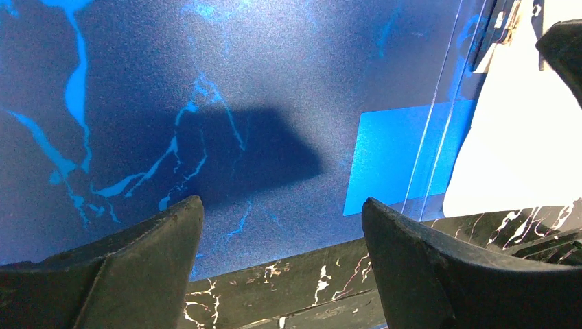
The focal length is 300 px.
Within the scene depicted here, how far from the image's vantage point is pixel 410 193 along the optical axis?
0.211 meters

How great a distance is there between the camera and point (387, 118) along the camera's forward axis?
170mm

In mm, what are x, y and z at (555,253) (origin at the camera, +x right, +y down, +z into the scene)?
(342, 110, 372)

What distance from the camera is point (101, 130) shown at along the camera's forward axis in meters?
0.118

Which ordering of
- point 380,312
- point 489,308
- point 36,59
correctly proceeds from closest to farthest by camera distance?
1. point 489,308
2. point 36,59
3. point 380,312

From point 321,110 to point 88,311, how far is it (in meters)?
0.123

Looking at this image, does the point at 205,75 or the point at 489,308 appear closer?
the point at 489,308

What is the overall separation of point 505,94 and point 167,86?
20.9 cm

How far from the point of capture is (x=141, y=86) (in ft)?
0.380

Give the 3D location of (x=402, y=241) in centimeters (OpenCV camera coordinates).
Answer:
(3.9, 2.5, 9.8)

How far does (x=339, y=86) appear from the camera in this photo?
14.8 centimetres

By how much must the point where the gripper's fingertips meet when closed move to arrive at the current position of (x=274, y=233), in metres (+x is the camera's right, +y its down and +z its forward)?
(-0.004, 0.022, 0.031)

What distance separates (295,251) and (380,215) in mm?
89

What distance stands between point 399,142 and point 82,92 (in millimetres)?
164

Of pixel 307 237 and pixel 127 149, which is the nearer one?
pixel 127 149

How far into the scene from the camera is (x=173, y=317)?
112 mm

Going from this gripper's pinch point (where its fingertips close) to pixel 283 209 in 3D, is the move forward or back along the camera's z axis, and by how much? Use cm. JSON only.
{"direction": "forward", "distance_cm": 2.5}

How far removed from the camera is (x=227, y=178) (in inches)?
5.91

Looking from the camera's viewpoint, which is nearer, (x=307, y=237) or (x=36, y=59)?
(x=36, y=59)

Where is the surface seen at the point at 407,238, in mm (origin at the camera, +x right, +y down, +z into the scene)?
(39, 22, 94)

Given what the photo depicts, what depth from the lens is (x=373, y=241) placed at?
13.1cm

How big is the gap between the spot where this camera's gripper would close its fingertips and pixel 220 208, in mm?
33

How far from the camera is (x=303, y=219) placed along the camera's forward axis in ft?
0.604

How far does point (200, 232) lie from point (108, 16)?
96 millimetres

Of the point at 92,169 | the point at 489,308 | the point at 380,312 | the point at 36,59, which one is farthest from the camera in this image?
the point at 380,312

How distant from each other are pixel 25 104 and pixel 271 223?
0.123 metres

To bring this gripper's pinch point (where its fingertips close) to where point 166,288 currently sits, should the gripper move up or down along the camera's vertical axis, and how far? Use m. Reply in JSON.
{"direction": "down", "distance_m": 0.025}
